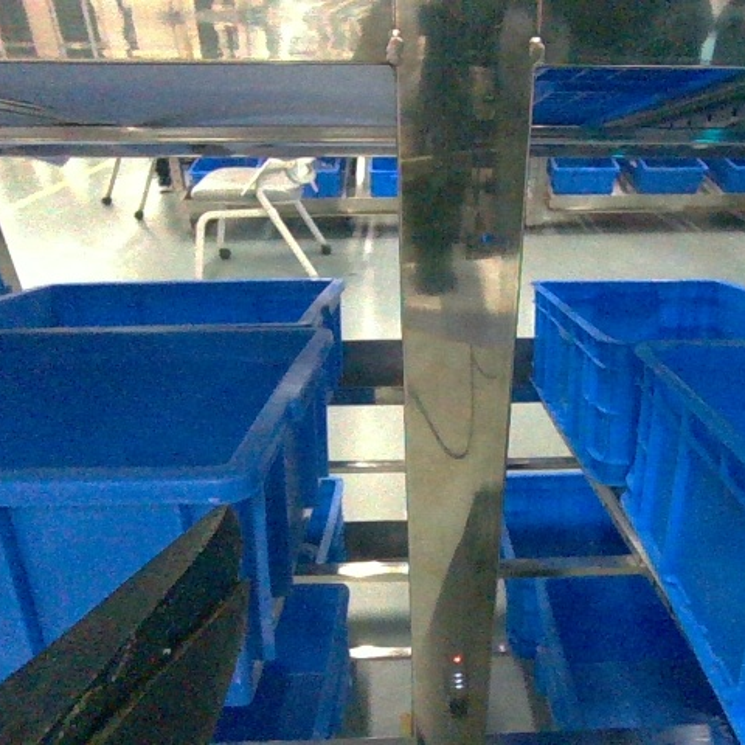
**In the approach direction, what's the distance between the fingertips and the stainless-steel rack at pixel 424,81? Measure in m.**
0.114 meters

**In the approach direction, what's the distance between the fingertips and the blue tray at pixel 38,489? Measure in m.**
0.175 meters

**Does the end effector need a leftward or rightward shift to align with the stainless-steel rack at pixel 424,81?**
left

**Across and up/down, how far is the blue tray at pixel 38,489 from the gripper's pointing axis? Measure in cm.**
21.7 centimeters left; 13.9 centimeters down

